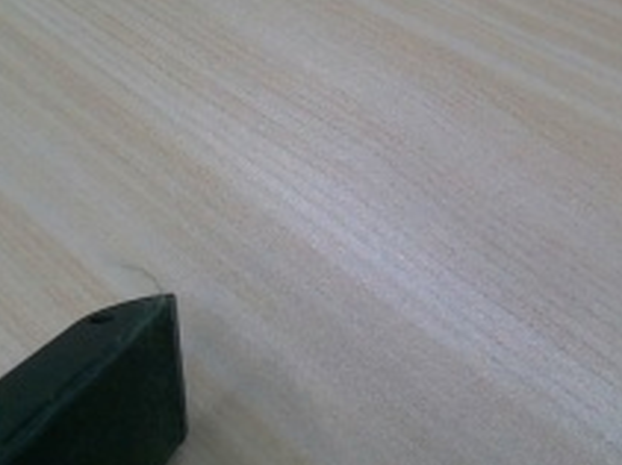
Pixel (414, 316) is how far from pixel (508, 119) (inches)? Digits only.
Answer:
1.8
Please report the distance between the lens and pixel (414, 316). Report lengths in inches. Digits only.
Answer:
4.1
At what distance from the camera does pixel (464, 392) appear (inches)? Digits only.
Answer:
3.8
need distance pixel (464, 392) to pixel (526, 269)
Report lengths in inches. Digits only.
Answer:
1.0
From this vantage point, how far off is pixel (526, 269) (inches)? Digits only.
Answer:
4.2
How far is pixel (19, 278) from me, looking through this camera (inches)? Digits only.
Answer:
4.7
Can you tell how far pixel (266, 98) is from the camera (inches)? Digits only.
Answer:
5.3
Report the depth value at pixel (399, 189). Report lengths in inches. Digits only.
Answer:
4.7
